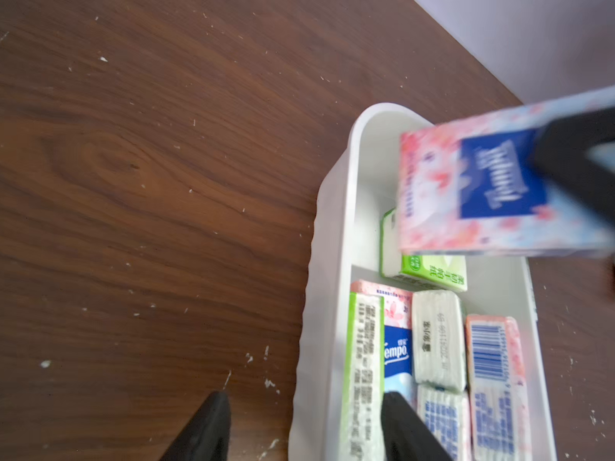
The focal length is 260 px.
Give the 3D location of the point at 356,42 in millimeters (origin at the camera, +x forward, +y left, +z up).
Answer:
(286, -53, 184)

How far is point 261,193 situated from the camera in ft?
0.599

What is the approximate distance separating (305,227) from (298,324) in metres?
0.064

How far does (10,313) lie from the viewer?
11.1 cm

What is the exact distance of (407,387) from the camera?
0.501 ft

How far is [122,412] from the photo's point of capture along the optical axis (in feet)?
0.380

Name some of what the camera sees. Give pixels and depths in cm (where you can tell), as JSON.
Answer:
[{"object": "white plastic rounded tub", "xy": [326, 279]}, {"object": "pink-and-blue soft packet", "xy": [441, 191], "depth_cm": 10.6}]

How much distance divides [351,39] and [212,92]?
177 mm

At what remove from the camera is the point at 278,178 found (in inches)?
7.59

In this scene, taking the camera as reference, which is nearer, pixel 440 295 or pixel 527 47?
pixel 440 295

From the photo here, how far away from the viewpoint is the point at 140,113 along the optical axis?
0.528ft

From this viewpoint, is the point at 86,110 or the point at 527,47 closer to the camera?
the point at 86,110

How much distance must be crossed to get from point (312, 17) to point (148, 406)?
0.317 meters

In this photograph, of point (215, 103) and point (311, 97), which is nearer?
point (215, 103)

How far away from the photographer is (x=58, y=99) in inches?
5.67

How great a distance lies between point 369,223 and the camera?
21.5 centimetres

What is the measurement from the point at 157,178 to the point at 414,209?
14.1 cm

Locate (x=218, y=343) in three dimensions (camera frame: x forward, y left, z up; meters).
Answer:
(0.143, 0.050, -0.060)
